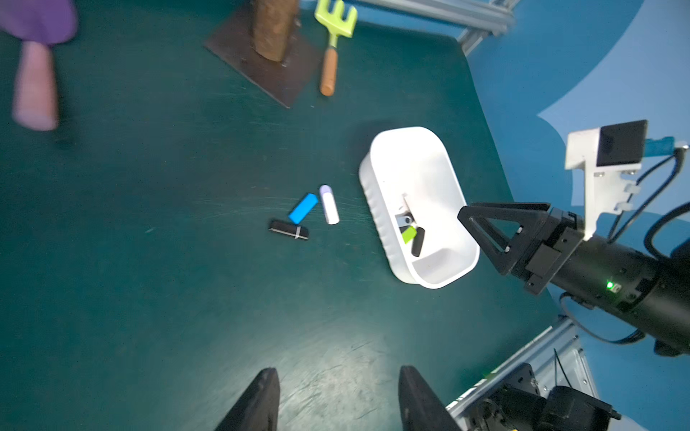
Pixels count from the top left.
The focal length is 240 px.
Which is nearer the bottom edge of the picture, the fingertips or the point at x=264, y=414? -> the point at x=264, y=414
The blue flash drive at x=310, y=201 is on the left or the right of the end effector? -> left
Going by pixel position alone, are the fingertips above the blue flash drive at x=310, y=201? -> no
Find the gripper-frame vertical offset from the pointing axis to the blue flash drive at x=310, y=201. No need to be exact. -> 5 centimeters down
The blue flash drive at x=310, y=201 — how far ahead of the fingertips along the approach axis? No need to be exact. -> approx. 28 centimeters
